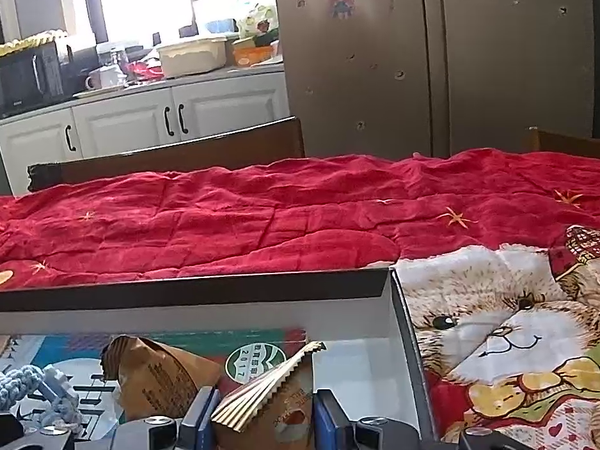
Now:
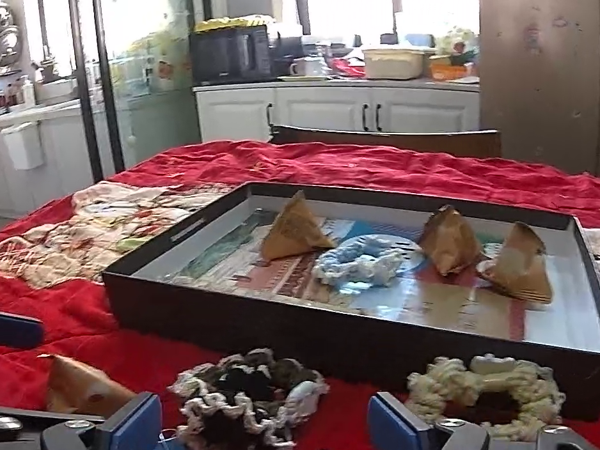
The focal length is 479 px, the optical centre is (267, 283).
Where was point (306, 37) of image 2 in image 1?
[101, 45]
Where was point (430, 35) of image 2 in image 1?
[231, 19]
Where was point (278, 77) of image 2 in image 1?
[73, 94]
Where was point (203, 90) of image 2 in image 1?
[1, 124]
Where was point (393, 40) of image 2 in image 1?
[193, 32]
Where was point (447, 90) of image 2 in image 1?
[253, 75]
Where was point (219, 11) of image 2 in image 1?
[11, 34]
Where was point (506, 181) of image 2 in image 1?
[297, 194]
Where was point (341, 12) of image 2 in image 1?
[138, 11]
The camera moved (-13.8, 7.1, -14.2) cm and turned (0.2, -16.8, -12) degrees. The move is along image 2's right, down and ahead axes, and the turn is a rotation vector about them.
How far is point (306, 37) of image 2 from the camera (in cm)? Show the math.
Match in image 1: (101, 45)
Lens distortion: too large to triangulate
Depth ≈ 215.1 cm
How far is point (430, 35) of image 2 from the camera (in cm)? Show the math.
Match in image 1: (231, 19)
Lens distortion: too large to triangulate
Depth ≈ 184.1 cm
